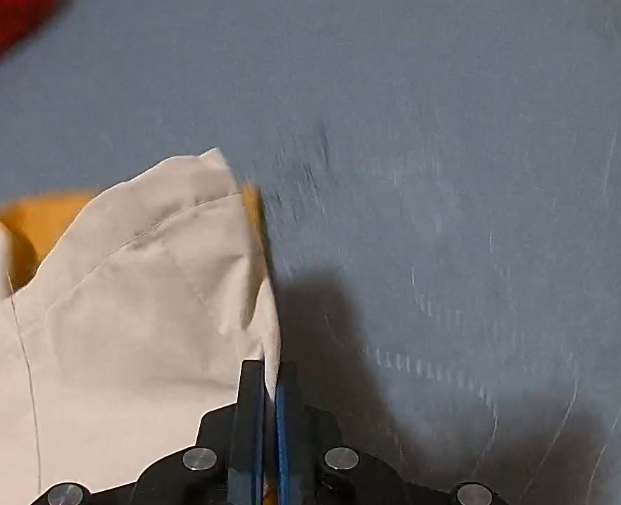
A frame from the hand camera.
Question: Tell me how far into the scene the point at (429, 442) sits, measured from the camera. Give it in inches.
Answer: About 7.7 inches.

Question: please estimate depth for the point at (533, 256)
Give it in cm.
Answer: 23.7 centimetres or so.

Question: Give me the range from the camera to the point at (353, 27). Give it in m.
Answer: The camera is 0.385 metres from the point at (353, 27).

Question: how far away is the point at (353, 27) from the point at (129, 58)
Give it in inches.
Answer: Around 10.1 inches, point to point.

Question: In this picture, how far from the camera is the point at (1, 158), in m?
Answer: The camera is 0.397 metres from the point at (1, 158).

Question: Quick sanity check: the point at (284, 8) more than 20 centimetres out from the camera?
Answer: yep

